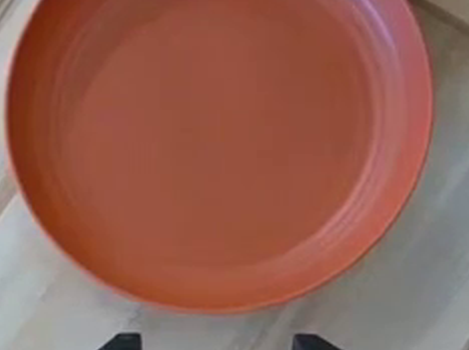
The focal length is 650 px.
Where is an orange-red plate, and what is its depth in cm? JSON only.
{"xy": [221, 95], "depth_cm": 32.4}
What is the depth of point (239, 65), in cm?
32.4
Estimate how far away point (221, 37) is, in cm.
32.7
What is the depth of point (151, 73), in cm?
33.0
